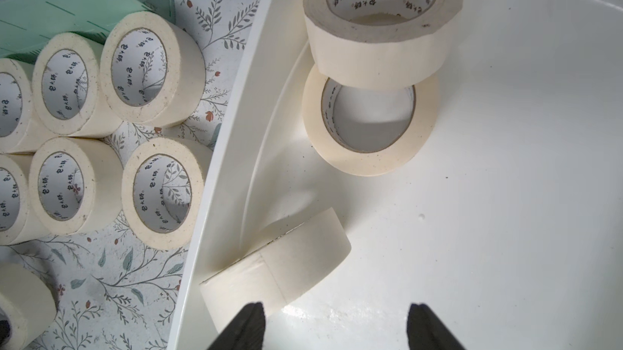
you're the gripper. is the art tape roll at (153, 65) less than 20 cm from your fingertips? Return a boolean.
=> false
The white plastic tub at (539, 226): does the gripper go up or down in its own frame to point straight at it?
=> Down.
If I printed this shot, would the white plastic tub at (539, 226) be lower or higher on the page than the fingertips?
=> Higher.
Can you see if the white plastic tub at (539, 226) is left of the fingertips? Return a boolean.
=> false
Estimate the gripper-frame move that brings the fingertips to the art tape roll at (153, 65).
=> Left by 0.245 m; up by 0.057 m; forward by 0.289 m.
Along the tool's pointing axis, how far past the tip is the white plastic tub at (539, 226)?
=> Approx. 0.117 m.
